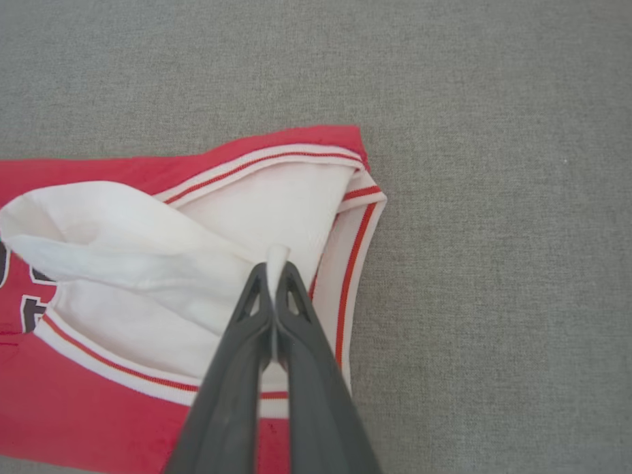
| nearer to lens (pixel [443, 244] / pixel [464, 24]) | pixel [443, 244] |
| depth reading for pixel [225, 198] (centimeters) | 17 |
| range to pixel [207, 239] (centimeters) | 16 |
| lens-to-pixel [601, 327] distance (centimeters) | 16 |
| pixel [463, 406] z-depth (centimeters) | 16 |
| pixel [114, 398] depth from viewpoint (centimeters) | 16 |
